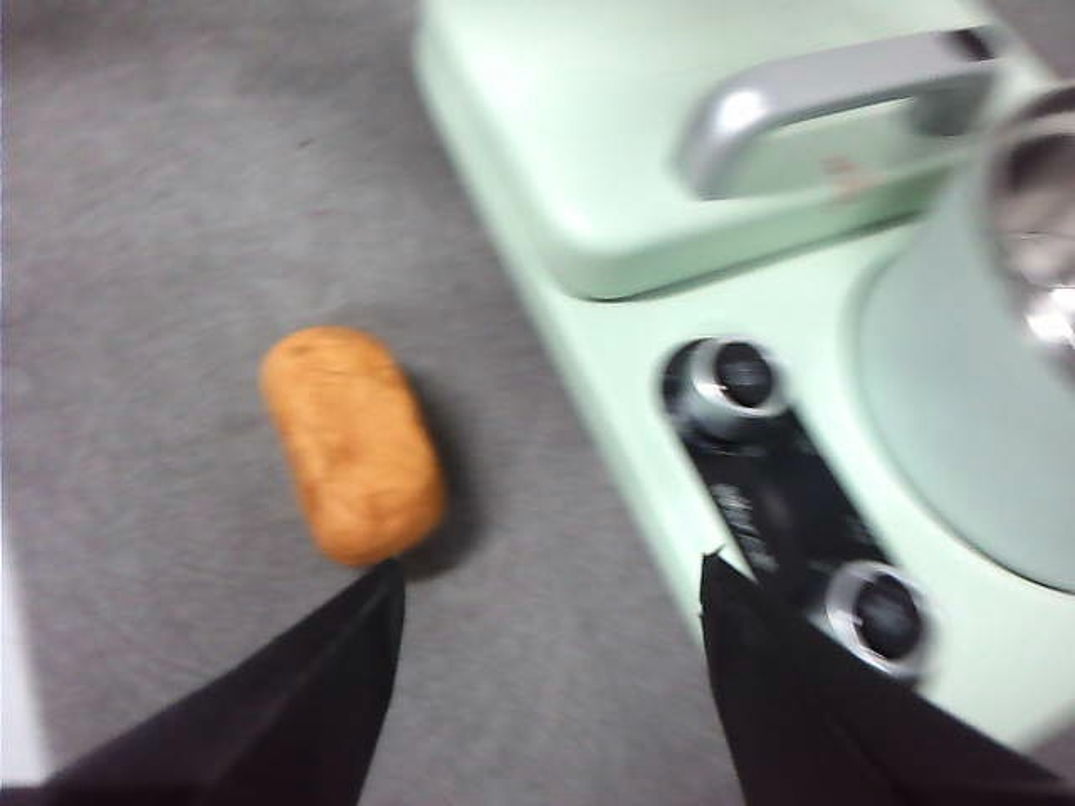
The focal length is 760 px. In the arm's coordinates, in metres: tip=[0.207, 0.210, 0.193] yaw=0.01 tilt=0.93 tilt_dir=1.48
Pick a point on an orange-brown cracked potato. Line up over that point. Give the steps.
Orange-brown cracked potato: pixel (350, 444)
Going straight down, the gripper lands at: (480, 732)
Gap right in the picture: about -0.053 m
Gap up in the picture: about 0.083 m
Picture right, in the arm's axes = (cos(yaw), sin(yaw)) = (cos(0.01), sin(0.01)) = (1.000, 0.010)
Picture up, in the arm's axes = (-sin(yaw), cos(yaw)) = (-0.010, 1.000)
Move = gap right * picture right + gap up * picture up = -0.053 * (1.000, 0.010) + 0.083 * (-0.010, 1.000) = (-0.054, 0.082) m
New position = tip + move = (0.207, 0.210) + (-0.054, 0.082) = (0.153, 0.292) m
Distance to move = sqrt((-0.054)^2 + 0.082^2) = 0.098 m
Lined up to begin with (within 0.02 m)? 0.098 >= 0.02, so no
